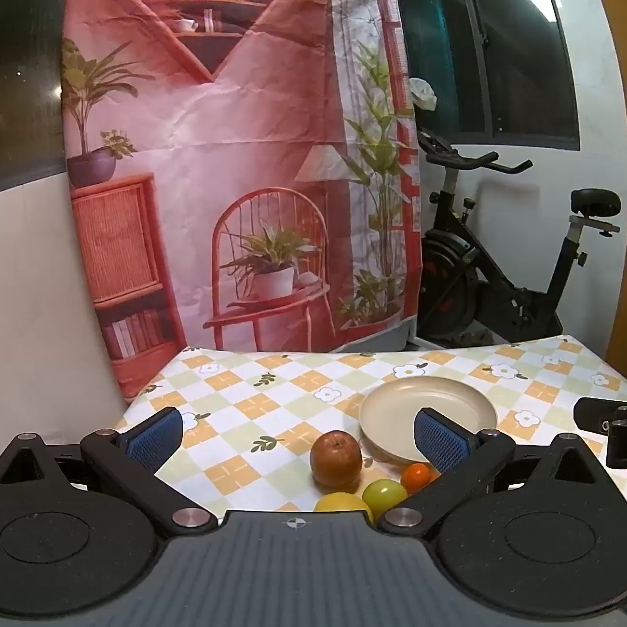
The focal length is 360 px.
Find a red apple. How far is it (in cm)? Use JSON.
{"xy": [334, 454], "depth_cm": 37.9}
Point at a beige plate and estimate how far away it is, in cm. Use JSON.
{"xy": [388, 410], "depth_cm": 50.6}
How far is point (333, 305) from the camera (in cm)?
126.6
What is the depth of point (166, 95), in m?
0.74
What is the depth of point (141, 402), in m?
0.58
